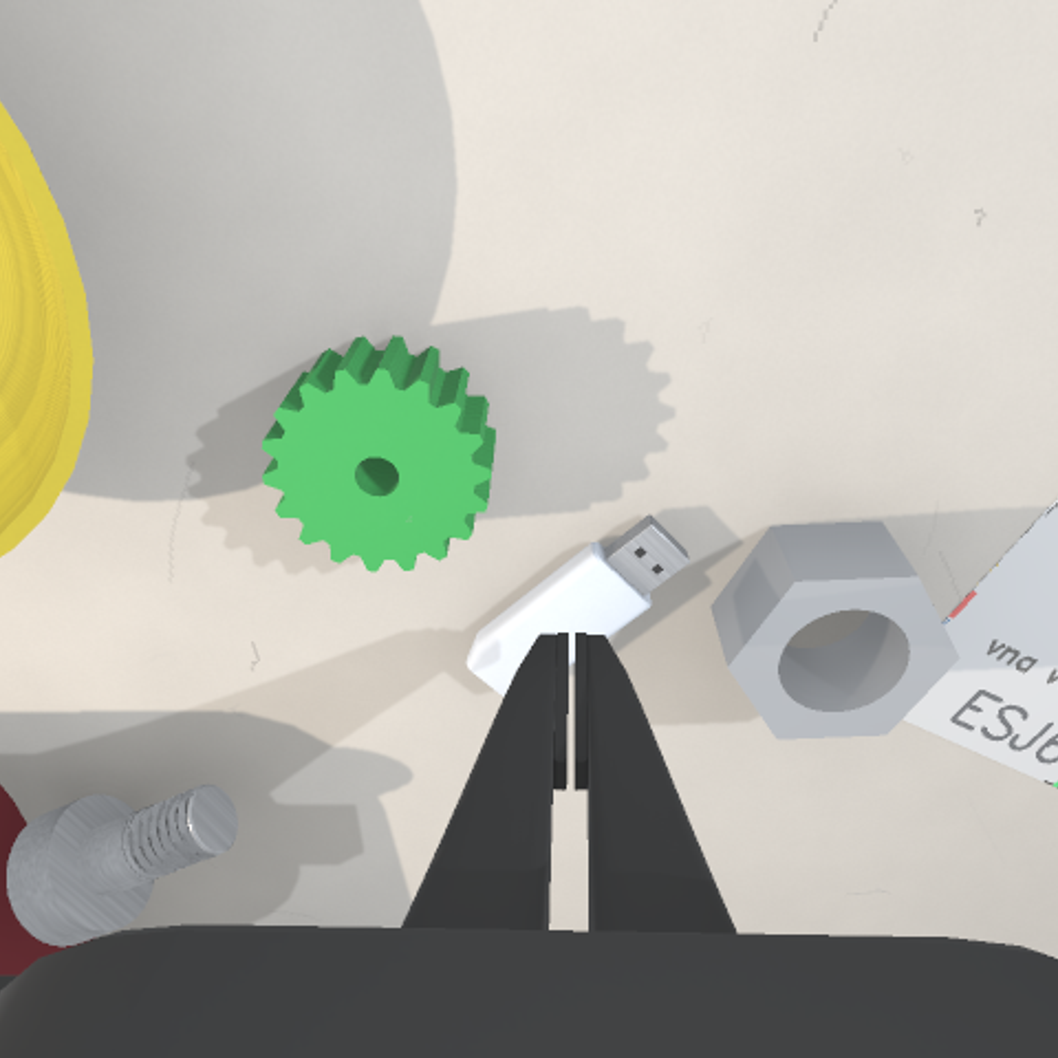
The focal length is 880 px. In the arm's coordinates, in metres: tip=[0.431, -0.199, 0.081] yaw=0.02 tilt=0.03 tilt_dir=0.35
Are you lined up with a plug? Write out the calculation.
Plug: pixel (580, 600)
Where the gripper would land: (569, 596)
Error right in the image ≈ 0.002 m
Error up in the image ≈ -0.001 m
Image right, in the arm's axes = (cos(yaw), sin(yaw)) = (cos(0.02), sin(0.02)) = (1.000, 0.020)
Image up, in the arm's axes = (-sin(yaw), cos(yaw)) = (-0.020, 1.000)
Move = error right × image right + error up × image up = 0.002 × (1.000, 0.020) + (-0.001) × (-0.020, 1.000) = (0.002, -0.001) m
Target = tip + move = (0.431, -0.199) + (0.002, -0.001) = (0.433, -0.200) m
Distance to move = √(0.002² + (-0.001)²) = 0.002 m
Lined up (within 0.02 m)? 0.002 < 0.02, so yes
